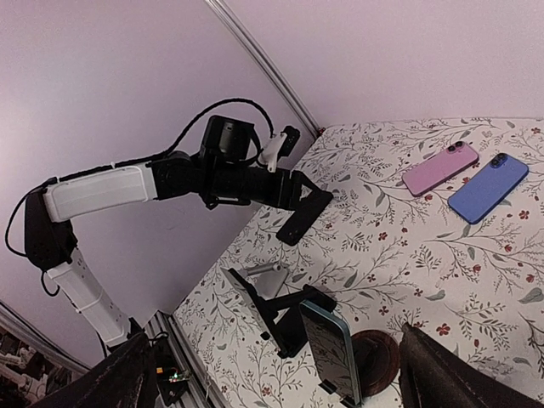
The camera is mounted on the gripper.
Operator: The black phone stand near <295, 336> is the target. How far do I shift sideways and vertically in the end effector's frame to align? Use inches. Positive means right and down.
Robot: [+1.4, +11.2]
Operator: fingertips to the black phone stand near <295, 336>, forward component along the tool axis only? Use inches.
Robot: 9.1
